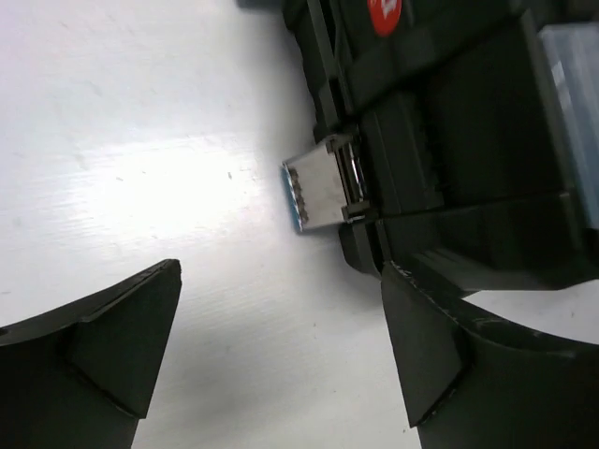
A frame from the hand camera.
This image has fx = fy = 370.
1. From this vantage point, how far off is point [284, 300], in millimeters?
335 mm
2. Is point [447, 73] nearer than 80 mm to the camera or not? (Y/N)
N
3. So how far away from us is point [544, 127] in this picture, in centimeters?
16 cm
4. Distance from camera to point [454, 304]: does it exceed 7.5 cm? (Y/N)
Y
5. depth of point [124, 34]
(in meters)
0.31 m
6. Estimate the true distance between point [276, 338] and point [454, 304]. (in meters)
0.25 m
